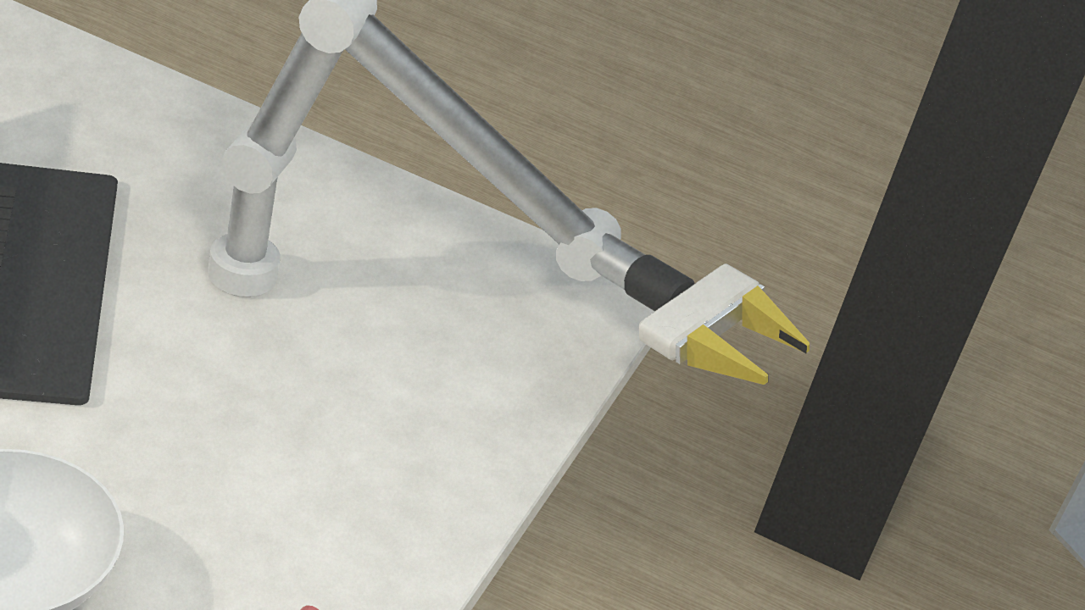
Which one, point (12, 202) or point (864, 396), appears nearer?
point (12, 202)

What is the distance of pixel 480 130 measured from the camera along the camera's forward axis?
5.948 feet

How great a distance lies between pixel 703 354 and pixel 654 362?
1.248 meters

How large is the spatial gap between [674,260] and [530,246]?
4.023ft

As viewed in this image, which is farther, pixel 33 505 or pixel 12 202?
pixel 12 202

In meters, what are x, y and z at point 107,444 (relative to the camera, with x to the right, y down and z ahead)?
(-0.388, 0.124, 1.706)

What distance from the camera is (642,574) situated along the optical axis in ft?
8.751

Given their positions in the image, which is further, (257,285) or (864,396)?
(864,396)

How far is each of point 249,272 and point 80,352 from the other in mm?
194

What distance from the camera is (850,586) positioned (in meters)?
2.735

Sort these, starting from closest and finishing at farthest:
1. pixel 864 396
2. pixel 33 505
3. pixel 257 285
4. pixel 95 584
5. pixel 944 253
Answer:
pixel 95 584 < pixel 33 505 < pixel 257 285 < pixel 944 253 < pixel 864 396

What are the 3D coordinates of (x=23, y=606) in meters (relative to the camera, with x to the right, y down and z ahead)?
(-0.417, 0.242, 1.538)

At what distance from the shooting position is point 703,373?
3049 mm

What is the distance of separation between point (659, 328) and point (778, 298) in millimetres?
1465

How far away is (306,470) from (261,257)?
0.266 metres

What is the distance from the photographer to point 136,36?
11.399ft

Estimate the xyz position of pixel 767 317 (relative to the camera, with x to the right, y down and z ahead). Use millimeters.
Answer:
(214, 12, 1821)

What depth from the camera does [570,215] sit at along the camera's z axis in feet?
6.213

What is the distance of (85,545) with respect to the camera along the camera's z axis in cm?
158.5

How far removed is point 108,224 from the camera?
193.2 centimetres

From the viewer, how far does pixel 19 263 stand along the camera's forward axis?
73.10 inches

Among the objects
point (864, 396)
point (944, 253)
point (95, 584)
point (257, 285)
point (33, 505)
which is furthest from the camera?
point (864, 396)

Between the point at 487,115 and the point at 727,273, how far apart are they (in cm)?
169.5
